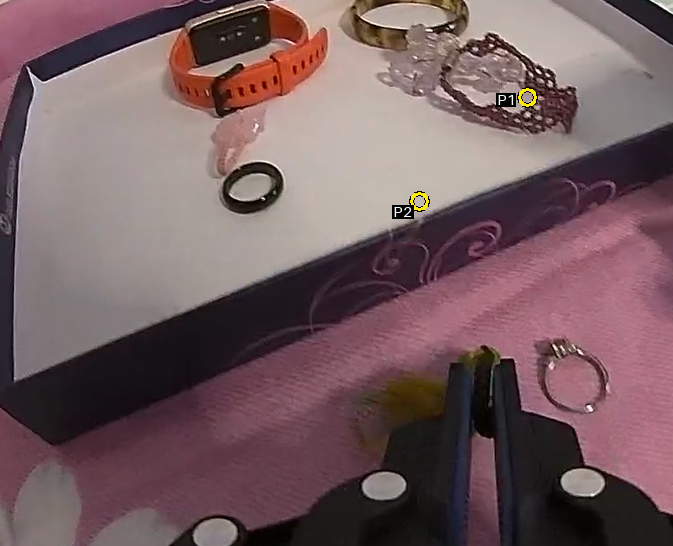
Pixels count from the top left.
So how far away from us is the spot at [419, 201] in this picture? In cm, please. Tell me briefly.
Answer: 18.0cm.
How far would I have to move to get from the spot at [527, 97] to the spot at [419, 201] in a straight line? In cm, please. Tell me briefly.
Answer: approx 7.9cm
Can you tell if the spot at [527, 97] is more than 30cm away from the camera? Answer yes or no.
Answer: no
